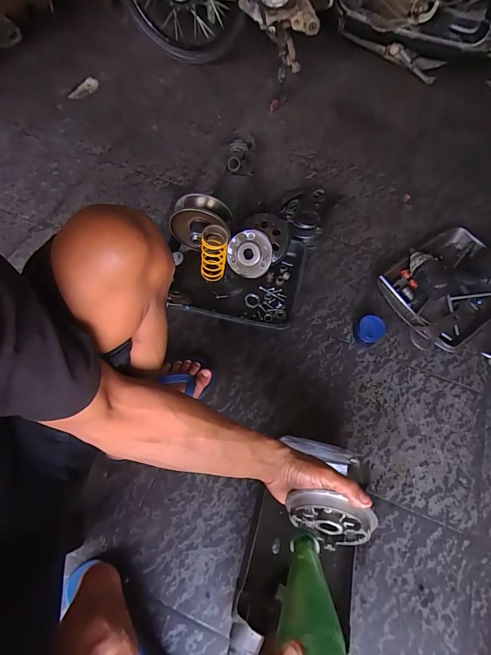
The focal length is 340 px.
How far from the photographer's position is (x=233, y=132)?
3.557ft

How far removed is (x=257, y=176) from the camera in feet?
3.237

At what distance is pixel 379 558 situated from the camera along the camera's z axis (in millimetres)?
603

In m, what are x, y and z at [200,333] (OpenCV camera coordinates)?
(-0.105, 0.015, 0.781)

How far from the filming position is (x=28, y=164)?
1.009 metres

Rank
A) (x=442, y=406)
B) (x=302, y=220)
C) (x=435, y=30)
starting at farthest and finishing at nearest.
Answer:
(x=435, y=30) > (x=302, y=220) > (x=442, y=406)

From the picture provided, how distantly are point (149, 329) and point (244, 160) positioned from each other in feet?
2.506

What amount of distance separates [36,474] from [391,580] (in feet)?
1.977

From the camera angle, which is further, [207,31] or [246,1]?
[207,31]

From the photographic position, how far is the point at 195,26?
124.2cm

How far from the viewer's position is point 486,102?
1211mm

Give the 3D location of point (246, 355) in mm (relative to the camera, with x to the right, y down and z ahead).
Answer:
(2, 65, 768)

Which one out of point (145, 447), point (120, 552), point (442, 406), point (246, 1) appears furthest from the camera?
point (246, 1)

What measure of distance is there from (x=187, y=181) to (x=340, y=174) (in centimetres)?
47.1

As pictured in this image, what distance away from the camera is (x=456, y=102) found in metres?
1.217

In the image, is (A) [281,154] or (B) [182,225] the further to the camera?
(A) [281,154]

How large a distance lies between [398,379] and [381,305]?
19.0cm

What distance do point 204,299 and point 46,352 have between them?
1.806ft

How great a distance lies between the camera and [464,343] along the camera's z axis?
30.68 inches

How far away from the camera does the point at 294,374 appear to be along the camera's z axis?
742 millimetres

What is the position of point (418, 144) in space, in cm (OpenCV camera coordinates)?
(54.0, -57.1, 105.0)

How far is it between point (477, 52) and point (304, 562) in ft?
5.131

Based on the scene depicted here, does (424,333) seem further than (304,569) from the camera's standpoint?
Yes
